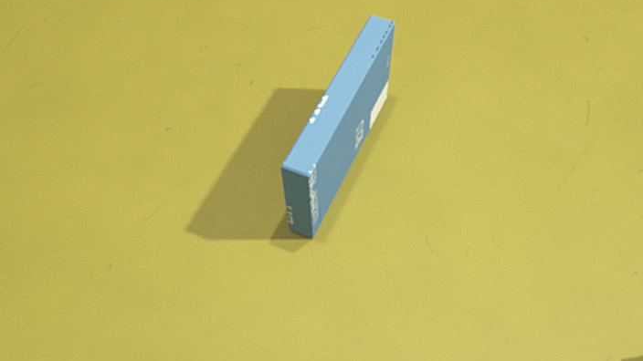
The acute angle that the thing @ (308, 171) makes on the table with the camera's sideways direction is 66 degrees.
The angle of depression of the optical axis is 56 degrees.
